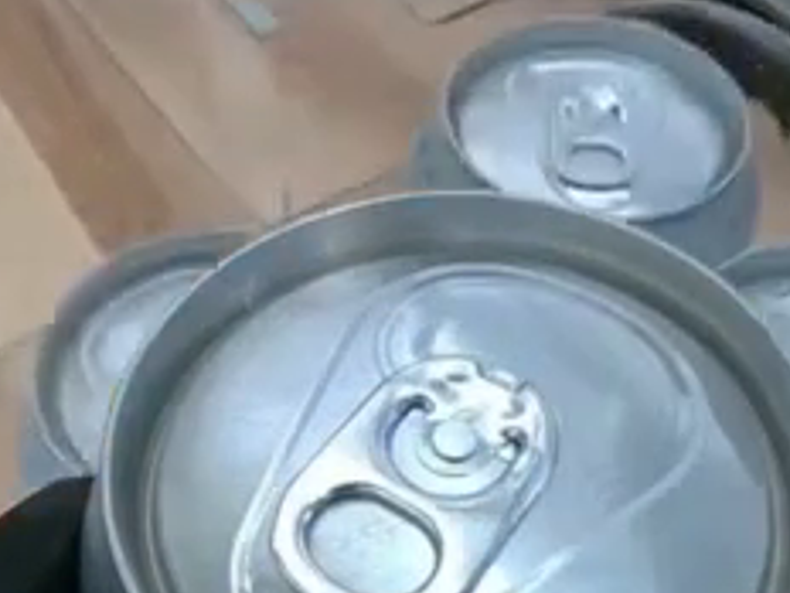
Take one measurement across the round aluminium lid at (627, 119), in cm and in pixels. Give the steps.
True span ≈ 5.5 cm
Opposite edges: (449, 78), (748, 148)
Span in the image = sqrt((748 - 449)^2 + (148 - 78)^2) = 307 px
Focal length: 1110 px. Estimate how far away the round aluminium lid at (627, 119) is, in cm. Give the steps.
Depth = focal length * true span / span in the image = 1110 * 5.5 / 307 = 19.9 cm
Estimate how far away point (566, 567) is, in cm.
7.7
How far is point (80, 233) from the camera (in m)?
0.364
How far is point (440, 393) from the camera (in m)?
0.086
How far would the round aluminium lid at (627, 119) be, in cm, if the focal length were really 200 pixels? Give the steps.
Depth = focal length * true span / span in the image = 200 * 5.5 / 307 = 3.6 cm
